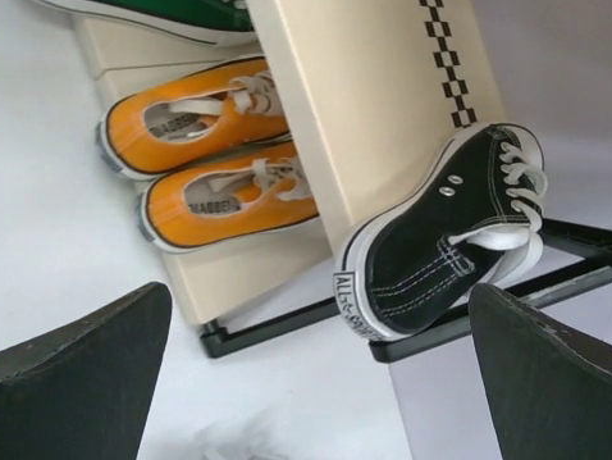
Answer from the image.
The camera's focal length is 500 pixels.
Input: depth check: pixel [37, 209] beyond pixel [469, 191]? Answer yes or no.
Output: Yes
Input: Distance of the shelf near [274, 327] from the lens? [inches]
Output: Around 17.6 in
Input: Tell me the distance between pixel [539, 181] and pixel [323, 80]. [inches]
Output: Around 6.1 in
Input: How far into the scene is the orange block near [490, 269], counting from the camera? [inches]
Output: Not in view
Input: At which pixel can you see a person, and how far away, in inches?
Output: Not in view
